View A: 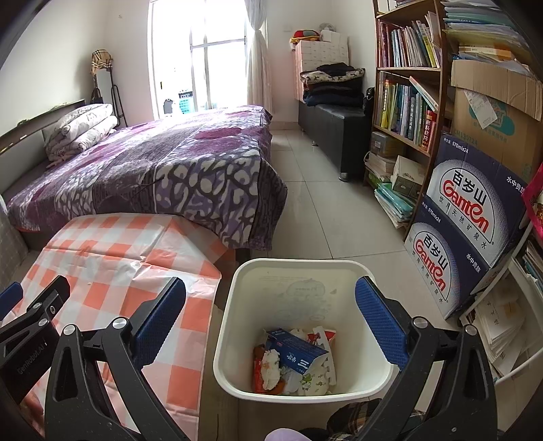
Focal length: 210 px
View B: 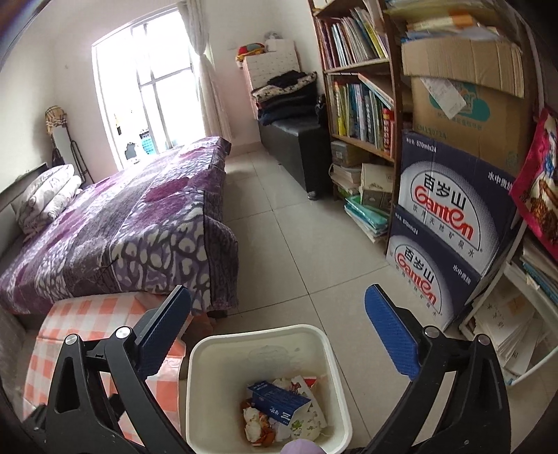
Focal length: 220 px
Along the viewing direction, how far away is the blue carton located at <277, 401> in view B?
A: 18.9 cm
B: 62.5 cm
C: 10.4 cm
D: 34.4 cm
D: 34.4 cm
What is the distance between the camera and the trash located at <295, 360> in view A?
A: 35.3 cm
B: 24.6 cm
A: 35.3 cm
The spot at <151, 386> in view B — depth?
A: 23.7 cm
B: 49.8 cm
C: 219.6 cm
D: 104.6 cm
A: 23.7 cm
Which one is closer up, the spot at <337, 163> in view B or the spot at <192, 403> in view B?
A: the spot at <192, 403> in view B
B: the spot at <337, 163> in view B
A: the spot at <192, 403> in view B
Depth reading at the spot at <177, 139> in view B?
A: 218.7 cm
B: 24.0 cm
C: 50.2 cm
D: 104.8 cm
A: 218.7 cm
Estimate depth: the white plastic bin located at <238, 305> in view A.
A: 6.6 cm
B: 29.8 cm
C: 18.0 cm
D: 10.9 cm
B: 29.8 cm
